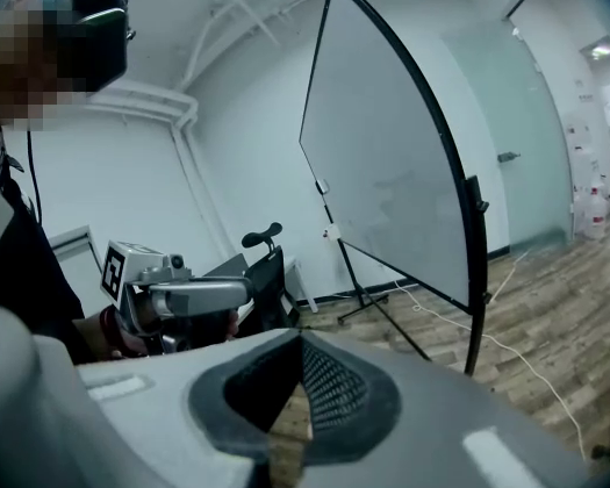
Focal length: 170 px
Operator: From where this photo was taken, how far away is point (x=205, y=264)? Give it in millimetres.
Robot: approx. 1798 millimetres
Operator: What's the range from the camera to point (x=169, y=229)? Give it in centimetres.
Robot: approx. 157.0 centimetres
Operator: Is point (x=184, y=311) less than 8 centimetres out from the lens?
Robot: nope
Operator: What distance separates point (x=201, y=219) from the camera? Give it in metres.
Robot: approx. 1.893 metres
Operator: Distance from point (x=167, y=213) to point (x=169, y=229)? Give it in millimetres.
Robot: approx. 187 millimetres
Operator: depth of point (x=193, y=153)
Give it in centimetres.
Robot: approx. 190.8 centimetres
